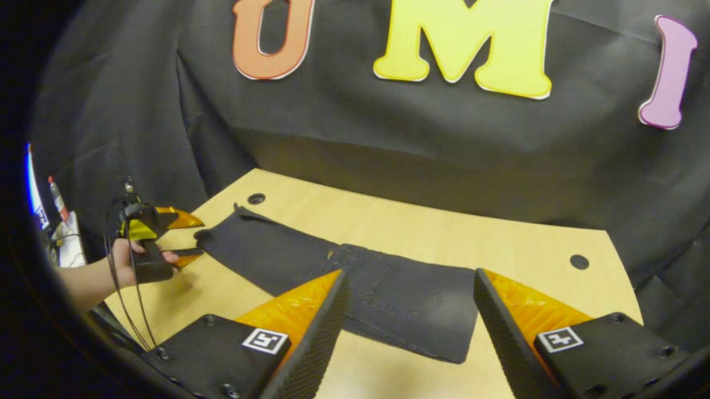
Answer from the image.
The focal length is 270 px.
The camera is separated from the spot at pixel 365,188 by 72.8 centimeters.
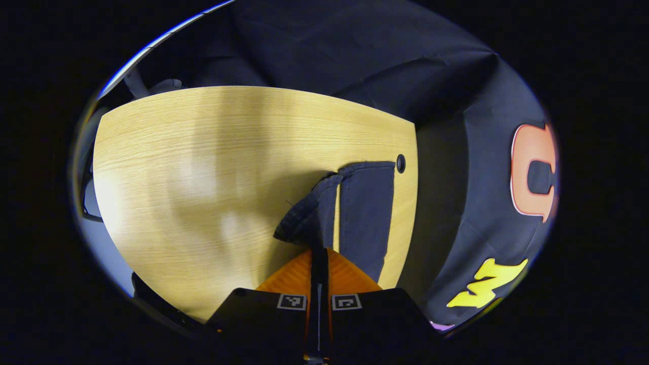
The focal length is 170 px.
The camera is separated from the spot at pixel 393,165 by 39.2 centimeters.
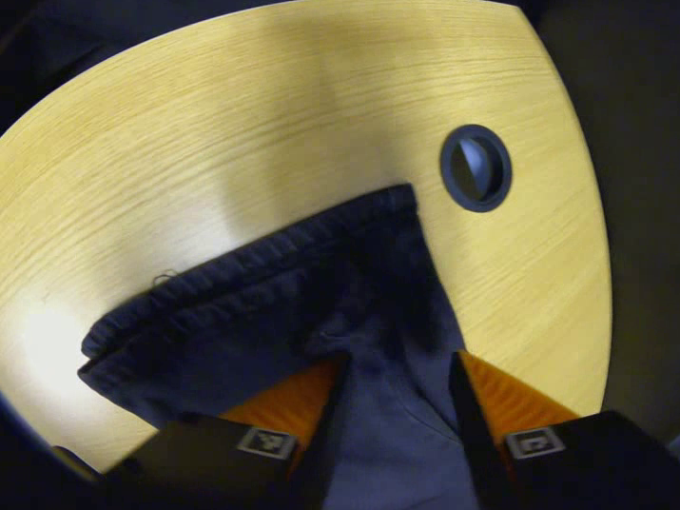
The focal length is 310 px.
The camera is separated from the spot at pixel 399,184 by 16.3 centimeters.
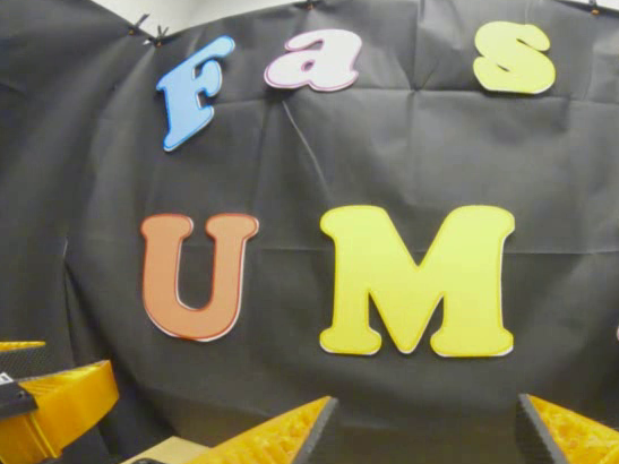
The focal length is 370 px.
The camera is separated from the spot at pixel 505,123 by 72.6 centimeters.
